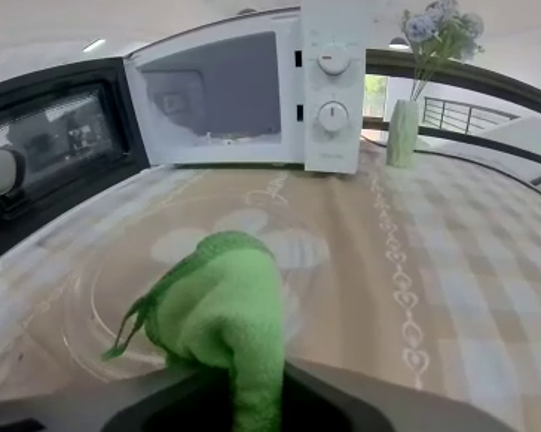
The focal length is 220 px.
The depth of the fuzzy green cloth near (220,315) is 8.8 centimeters.
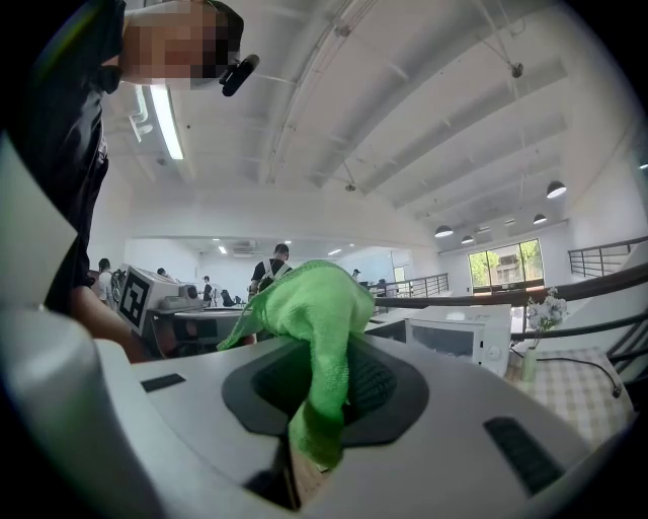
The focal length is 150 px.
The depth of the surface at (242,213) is 275.1 centimeters.
